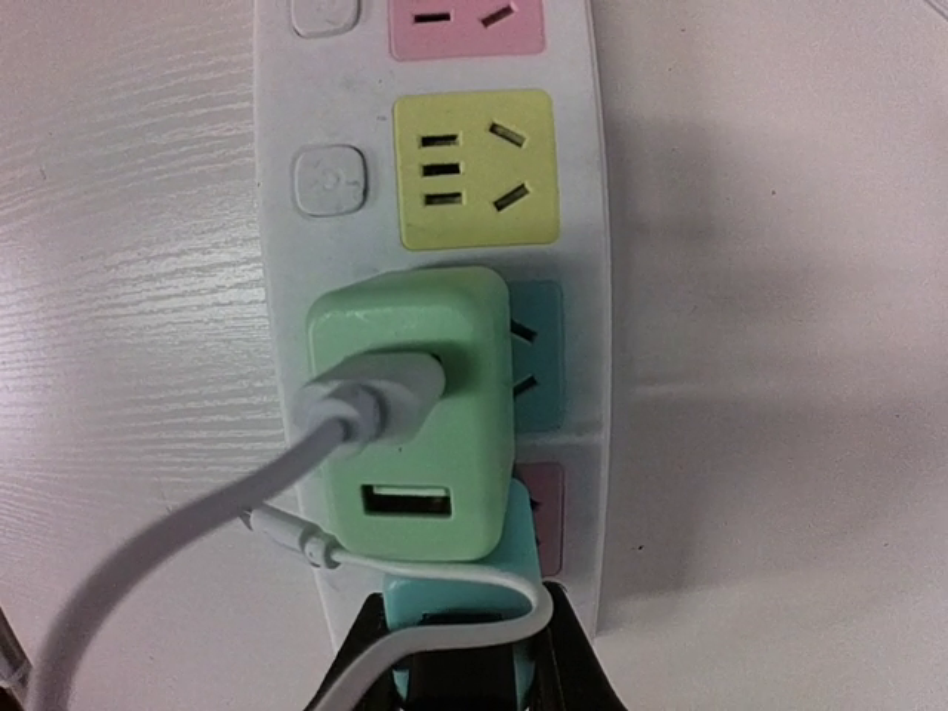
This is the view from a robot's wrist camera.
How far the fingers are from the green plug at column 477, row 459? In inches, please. 1.9 inches
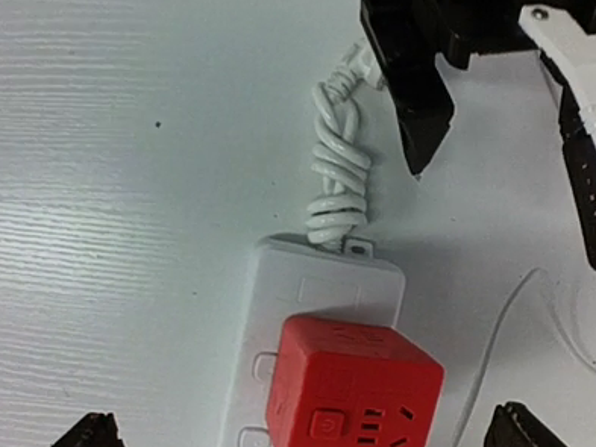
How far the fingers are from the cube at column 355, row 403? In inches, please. 4.2 inches
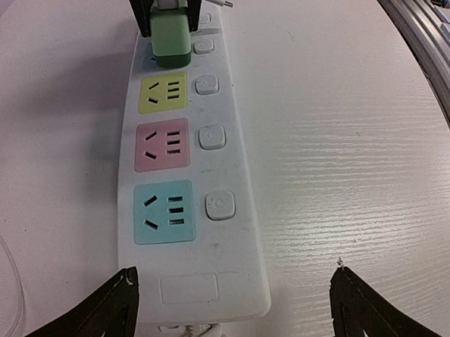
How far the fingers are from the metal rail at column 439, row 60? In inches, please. 12.2 inches
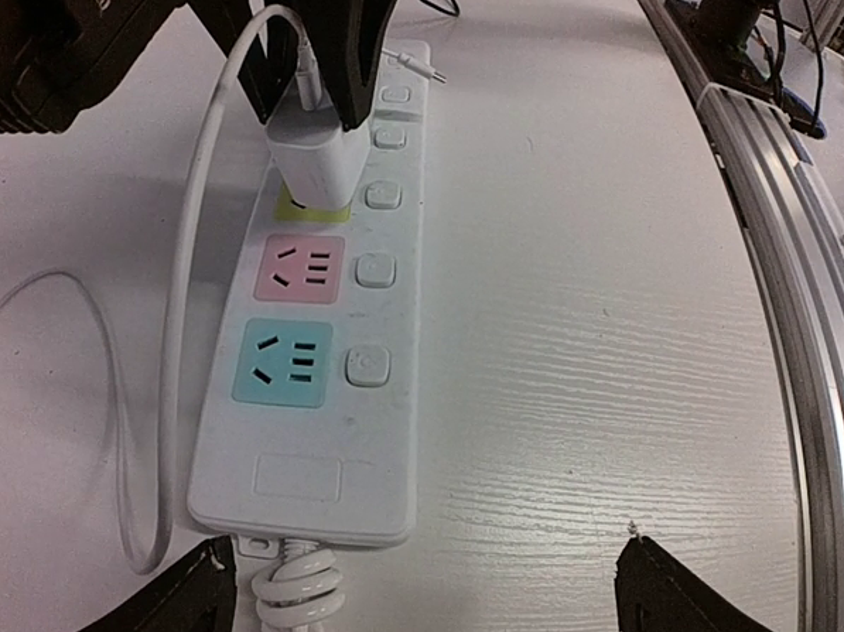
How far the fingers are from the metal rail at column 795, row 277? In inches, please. 11.3 inches
